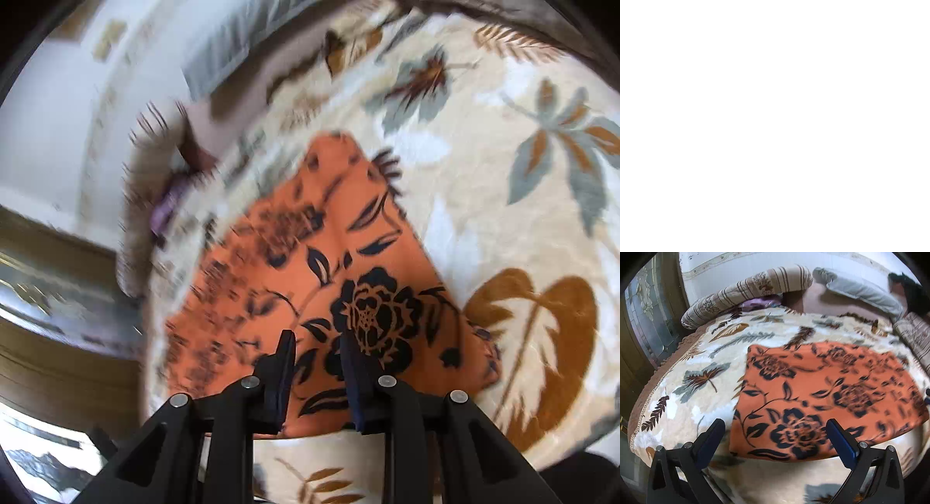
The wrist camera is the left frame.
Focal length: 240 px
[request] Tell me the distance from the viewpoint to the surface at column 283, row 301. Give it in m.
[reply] 0.187
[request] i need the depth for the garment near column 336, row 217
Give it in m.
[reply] 0.173
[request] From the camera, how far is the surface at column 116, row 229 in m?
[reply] 1.012
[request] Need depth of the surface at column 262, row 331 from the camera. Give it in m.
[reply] 0.195
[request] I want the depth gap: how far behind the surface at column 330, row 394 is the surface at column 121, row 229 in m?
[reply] 0.421
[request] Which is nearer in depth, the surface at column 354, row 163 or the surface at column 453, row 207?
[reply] surface at column 453, row 207
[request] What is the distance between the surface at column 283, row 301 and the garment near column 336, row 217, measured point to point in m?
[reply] 0.077
